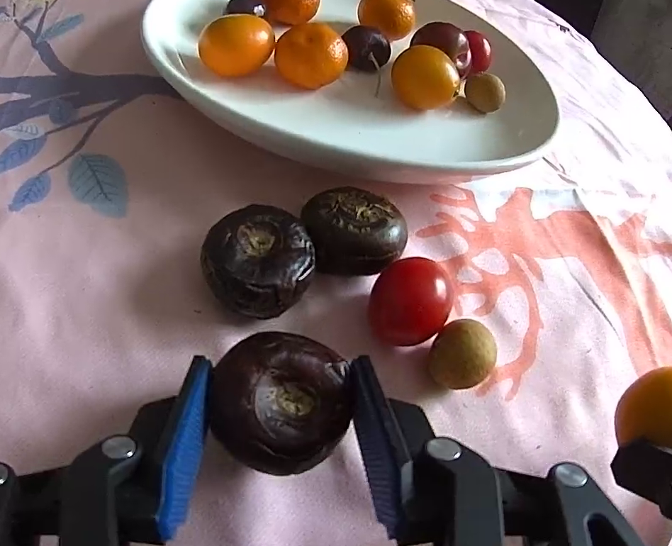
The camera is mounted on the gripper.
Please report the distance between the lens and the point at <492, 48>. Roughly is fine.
0.28 metres

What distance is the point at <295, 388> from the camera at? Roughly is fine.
0.11 metres

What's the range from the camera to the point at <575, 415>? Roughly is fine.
0.16 metres

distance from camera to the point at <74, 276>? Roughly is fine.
0.14 metres

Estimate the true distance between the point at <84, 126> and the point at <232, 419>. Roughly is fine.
0.17 metres

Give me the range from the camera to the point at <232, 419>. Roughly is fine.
0.11 metres

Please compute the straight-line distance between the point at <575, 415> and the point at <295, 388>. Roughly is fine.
0.12 metres

